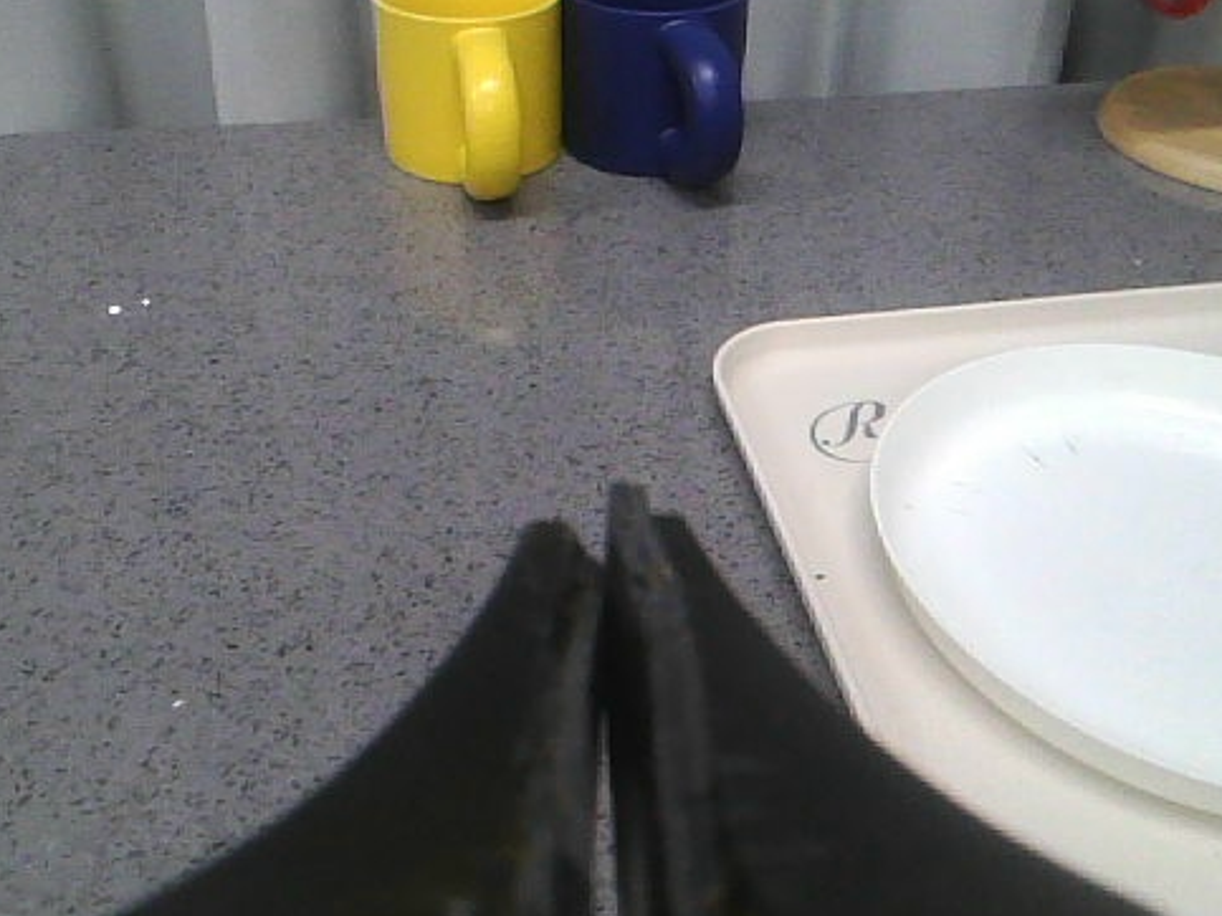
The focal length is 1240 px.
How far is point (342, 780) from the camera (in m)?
0.07
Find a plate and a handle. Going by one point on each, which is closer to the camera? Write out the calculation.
Plate: at (1144, 540), depth ≈ 37.1 cm
Handle: at (492, 122), depth ≈ 52.1 cm
Depths: 37.1 < 52.1
Closer: plate
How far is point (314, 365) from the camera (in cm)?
45.3
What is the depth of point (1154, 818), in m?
0.29
